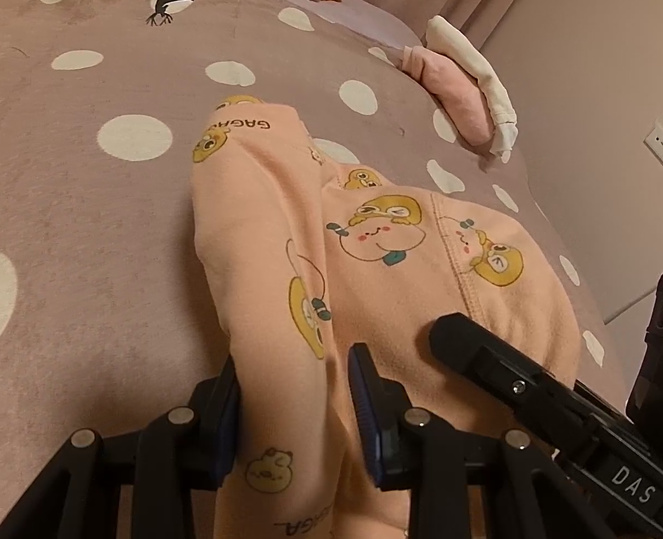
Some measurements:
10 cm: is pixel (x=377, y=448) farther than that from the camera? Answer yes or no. no
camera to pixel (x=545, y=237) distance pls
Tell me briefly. Somewhere near 55.3 cm.
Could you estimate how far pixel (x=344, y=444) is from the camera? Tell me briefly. Depth: 9.6 cm.
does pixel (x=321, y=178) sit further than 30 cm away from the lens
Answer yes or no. no
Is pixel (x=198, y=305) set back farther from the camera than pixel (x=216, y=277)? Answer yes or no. yes
